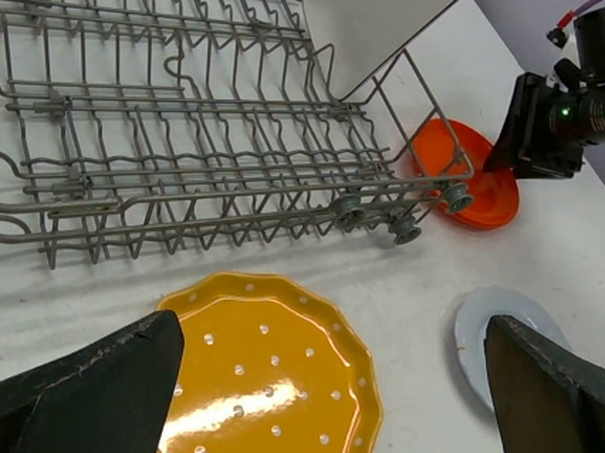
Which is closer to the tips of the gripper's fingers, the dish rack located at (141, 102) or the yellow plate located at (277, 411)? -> the yellow plate
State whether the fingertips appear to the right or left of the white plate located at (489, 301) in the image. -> left
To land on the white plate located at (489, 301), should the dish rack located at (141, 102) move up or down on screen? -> down
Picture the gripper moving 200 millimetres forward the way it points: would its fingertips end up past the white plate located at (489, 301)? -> no
